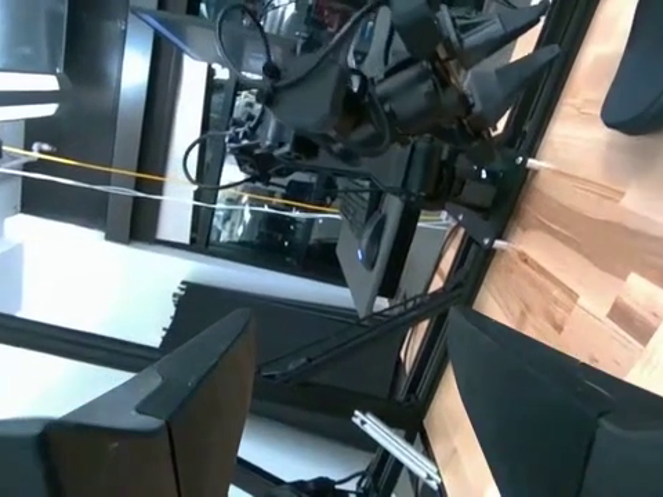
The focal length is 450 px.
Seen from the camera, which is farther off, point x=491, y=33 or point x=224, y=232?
point x=224, y=232
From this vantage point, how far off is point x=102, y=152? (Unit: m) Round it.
3.4 m
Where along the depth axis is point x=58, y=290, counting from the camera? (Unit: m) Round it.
3.5 m
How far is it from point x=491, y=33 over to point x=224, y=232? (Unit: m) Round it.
3.4 m
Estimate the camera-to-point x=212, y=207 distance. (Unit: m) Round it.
3.6 m
